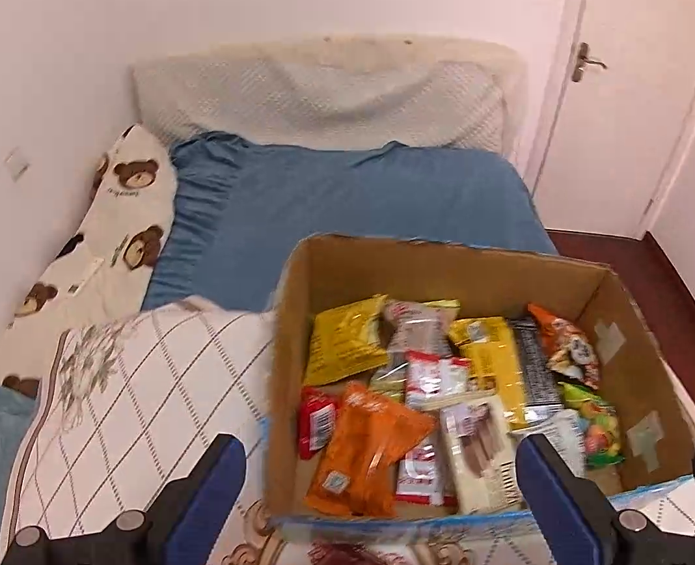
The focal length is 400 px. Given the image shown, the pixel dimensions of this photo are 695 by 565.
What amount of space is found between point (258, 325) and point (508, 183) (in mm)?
1085

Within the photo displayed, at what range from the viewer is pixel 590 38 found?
104.6cm

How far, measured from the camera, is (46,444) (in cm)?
30.9

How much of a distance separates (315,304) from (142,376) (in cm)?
18.5

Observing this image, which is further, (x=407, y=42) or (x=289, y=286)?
(x=407, y=42)

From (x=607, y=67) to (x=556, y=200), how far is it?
662mm

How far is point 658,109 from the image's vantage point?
119.1 centimetres

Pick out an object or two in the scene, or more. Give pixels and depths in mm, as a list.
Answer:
- yellow bag (343, 336): 327 mm
- door (643, 55): 1034 mm
- orange packet (369, 452): 262 mm
- cardboard box (285, 342): 283 mm
- quilted cover (116, 407): 328 mm

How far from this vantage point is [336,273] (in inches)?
14.25

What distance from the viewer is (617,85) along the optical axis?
1.16m

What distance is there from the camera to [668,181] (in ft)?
4.66

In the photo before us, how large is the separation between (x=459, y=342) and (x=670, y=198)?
188.8 cm

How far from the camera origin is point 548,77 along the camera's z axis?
1.20 metres

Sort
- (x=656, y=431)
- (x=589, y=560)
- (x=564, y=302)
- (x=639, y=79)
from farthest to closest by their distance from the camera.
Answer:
1. (x=639, y=79)
2. (x=564, y=302)
3. (x=656, y=431)
4. (x=589, y=560)

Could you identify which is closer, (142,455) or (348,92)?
(142,455)

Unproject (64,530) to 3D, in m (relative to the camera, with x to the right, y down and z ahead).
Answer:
(-0.262, 0.213, 0.243)

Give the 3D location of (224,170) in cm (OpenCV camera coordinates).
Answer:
(-38.0, -34.9, 118.2)

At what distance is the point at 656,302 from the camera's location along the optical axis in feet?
4.62
